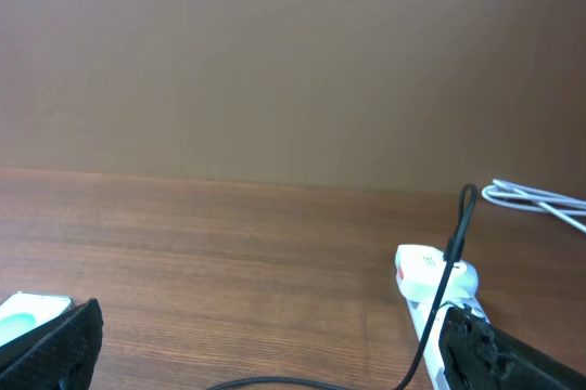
Q1. I need to center on the phone. Shift left or right?
A1. left

Q2. How far ahead of the fingertips, along the approach axis, is the phone? Answer in meters.
A2. ~0.186 metres

